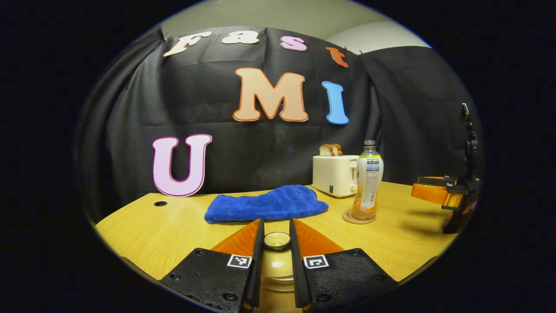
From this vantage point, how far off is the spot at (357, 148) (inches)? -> About 30.2 inches
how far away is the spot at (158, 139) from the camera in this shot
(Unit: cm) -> About 47.1 centimetres
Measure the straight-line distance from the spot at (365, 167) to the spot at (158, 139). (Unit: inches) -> About 31.0 inches
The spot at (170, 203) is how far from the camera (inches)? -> About 15.1 inches
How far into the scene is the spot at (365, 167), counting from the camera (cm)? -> About 25.6 centimetres
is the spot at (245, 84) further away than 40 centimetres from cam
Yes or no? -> Yes
